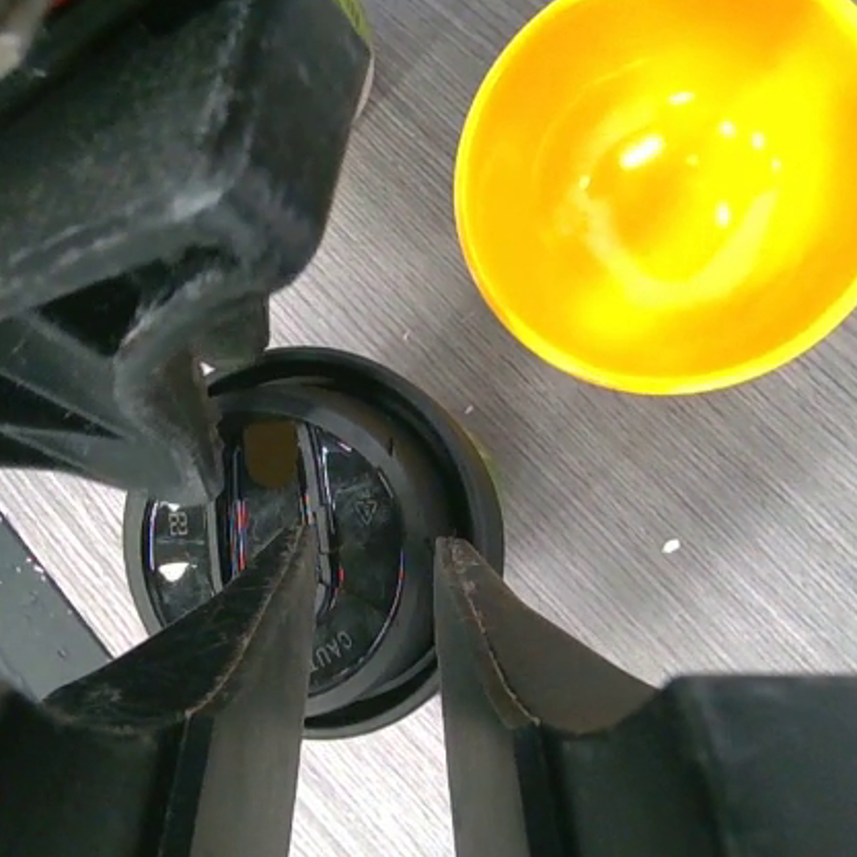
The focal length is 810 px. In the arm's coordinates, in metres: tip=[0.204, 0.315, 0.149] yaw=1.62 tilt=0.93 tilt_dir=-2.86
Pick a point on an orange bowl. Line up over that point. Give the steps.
Orange bowl: at (687, 177)
Where the gripper would land: (383, 554)
Offset right in the picture ≈ 0.062 m
Offset up in the picture ≈ 0.104 m
Picture right, in the arm's axes = (cos(yaw), sin(yaw)) = (cos(1.62), sin(1.62)) = (-0.049, 0.999)
Picture up, in the arm's axes = (-sin(yaw), cos(yaw)) = (-0.999, -0.049)
Move = offset right · picture right + offset up · picture up = 0.062 · (-0.049, 0.999) + 0.104 · (-0.999, -0.049) = (-0.107, 0.057) m
New position = tip + move = (0.204, 0.315) + (-0.107, 0.057) = (0.097, 0.372) m
Distance to move = √((-0.107)² + 0.057²) = 0.121 m
Lined up before the move (within 0.02 m)? 0.121 ≥ 0.02, so no
